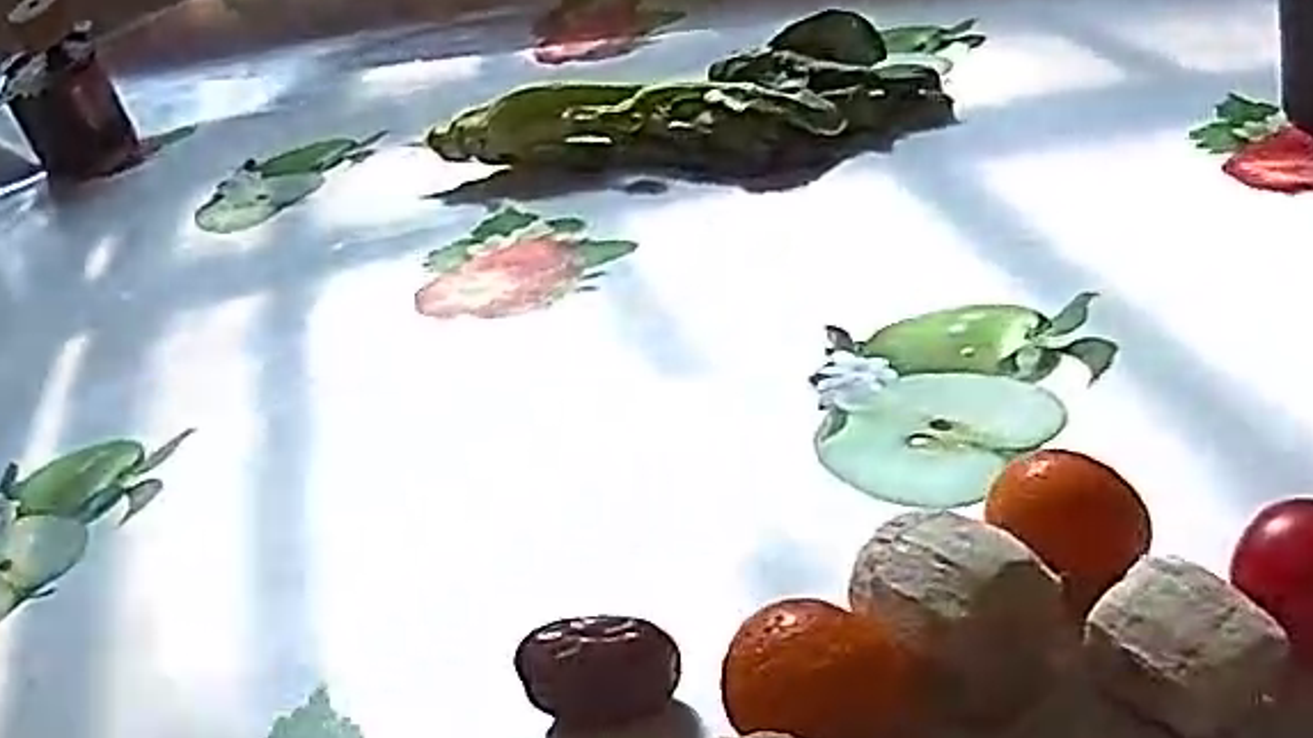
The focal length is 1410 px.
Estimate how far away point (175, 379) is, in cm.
44.2
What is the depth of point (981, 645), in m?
0.242
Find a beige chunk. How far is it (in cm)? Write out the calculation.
Pixel: (1183, 649)
Edge pixels: (1139, 711), (1230, 587)
Span in the image = sqrt((1230 - 1139)**2 + (711 - 587)**2) = 154 px
Real span ~ 2.7 cm
Distance from the camera = focal length * real span / span in the image = 1410 * 2.7 / 154 = 24.7 cm
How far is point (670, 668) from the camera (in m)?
0.267
